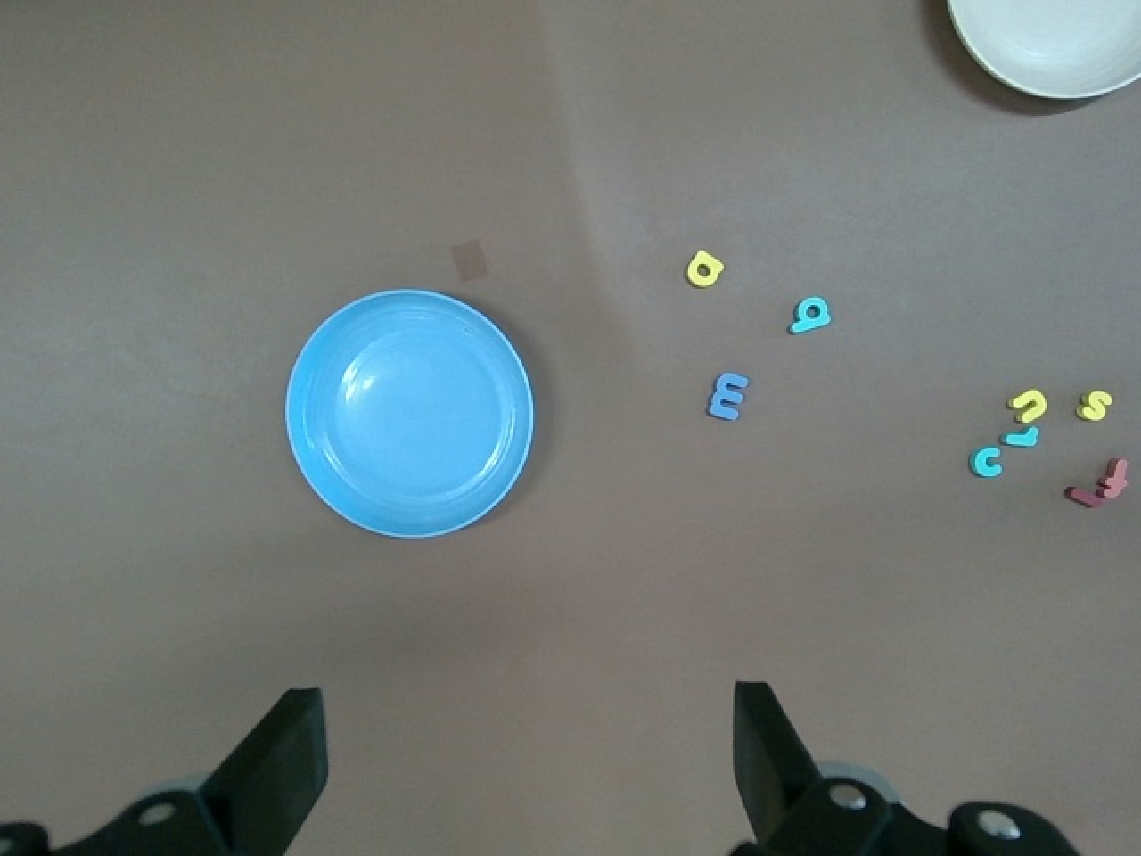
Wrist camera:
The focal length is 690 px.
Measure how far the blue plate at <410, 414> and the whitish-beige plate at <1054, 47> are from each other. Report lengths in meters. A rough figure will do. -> 0.59 meters
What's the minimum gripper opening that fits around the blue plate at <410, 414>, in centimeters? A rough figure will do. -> 20 centimeters
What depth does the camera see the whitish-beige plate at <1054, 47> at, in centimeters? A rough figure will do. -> 54 centimeters
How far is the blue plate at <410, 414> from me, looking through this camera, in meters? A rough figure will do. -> 0.57 meters
